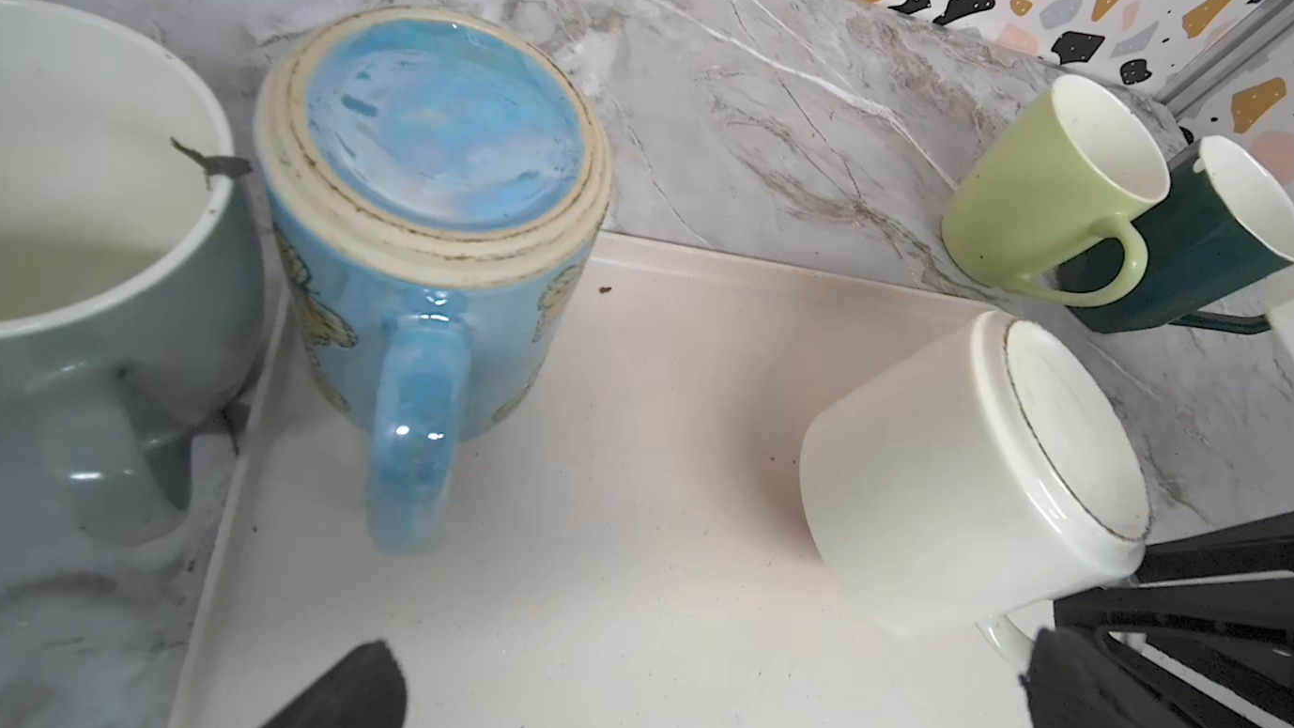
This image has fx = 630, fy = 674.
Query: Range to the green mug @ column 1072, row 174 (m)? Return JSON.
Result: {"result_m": 0.326}
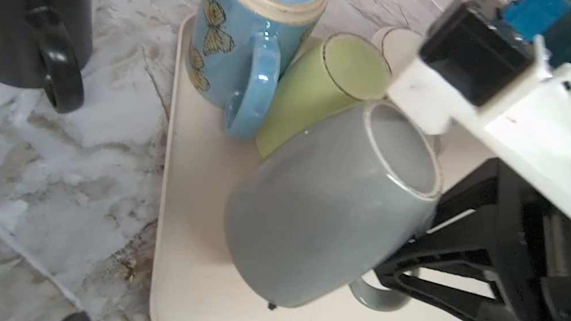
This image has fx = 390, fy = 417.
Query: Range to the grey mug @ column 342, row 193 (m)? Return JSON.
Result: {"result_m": 0.166}
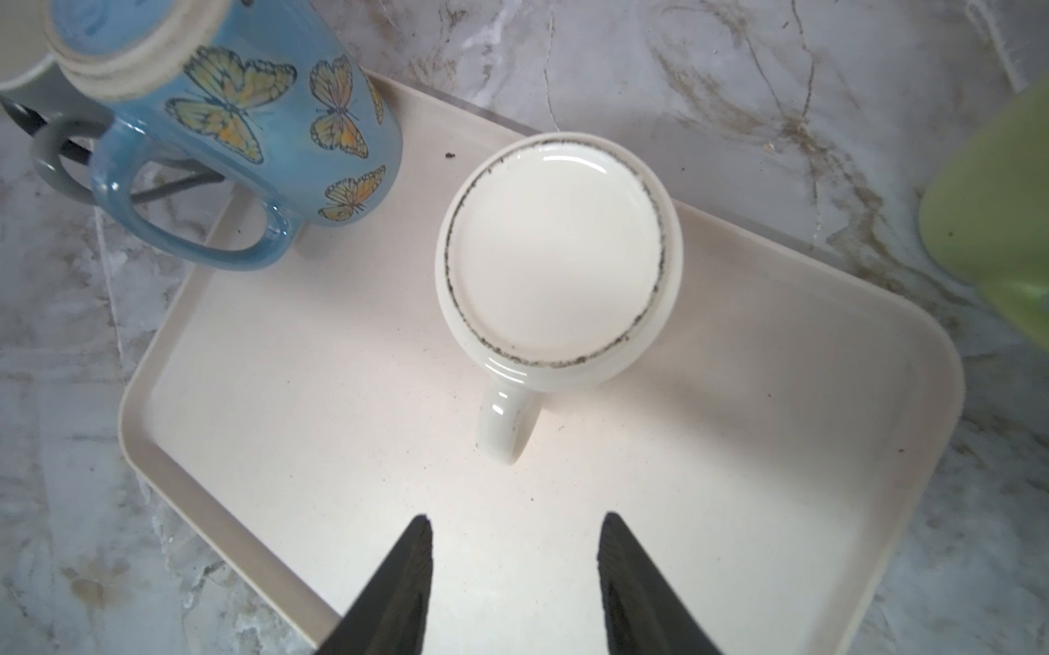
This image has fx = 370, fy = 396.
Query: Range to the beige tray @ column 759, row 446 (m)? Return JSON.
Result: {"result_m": 0.167}
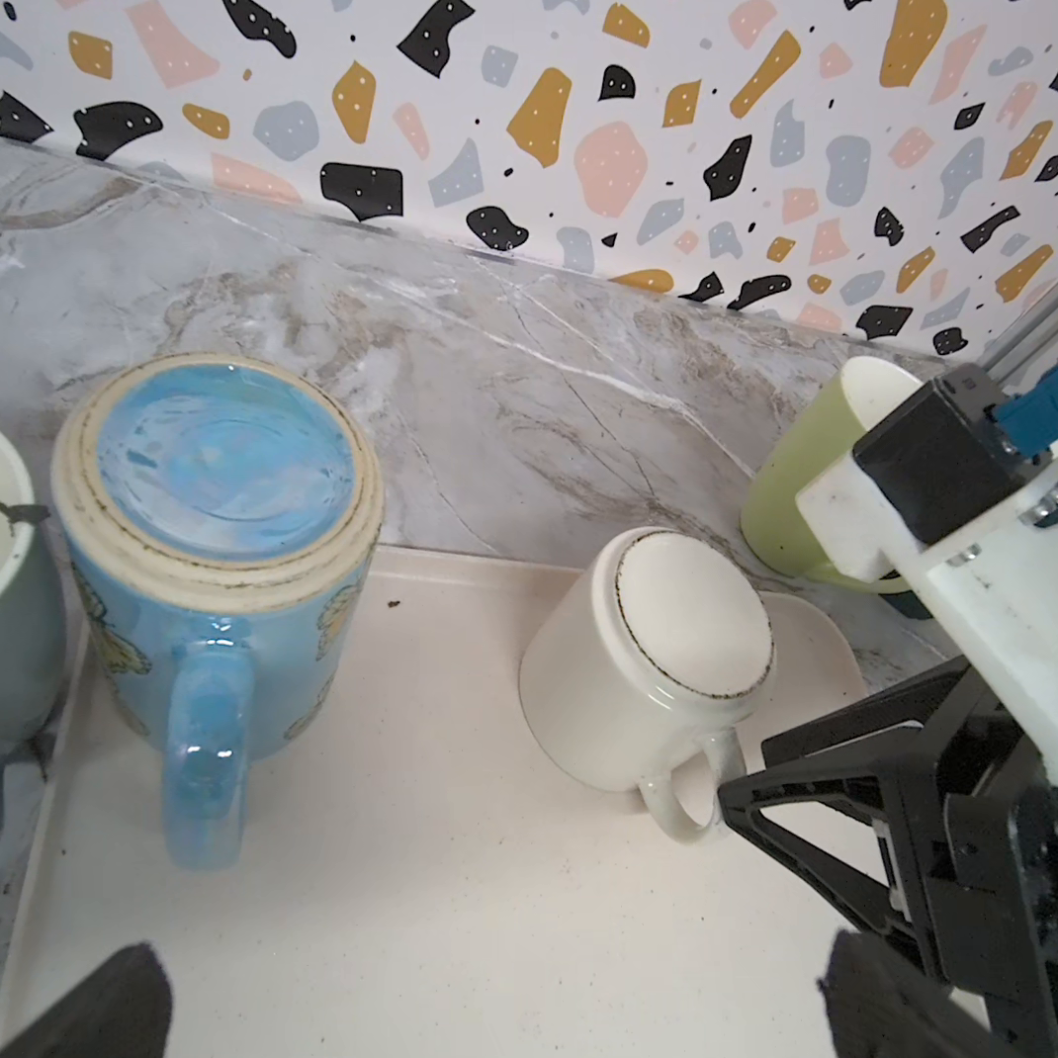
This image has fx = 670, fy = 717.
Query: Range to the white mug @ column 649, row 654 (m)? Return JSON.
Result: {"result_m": 0.236}
